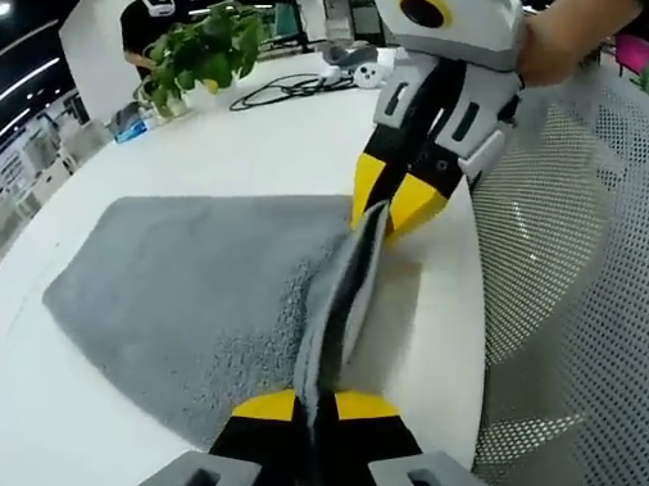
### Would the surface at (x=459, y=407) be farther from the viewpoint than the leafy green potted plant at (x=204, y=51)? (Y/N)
N.

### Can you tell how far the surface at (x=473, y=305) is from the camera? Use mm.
150 mm.

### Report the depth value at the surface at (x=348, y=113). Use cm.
40.8 cm.

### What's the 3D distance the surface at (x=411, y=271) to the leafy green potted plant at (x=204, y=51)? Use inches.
26.3 in.

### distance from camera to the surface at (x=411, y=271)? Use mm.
176 mm.

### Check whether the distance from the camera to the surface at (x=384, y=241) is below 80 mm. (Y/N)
N.

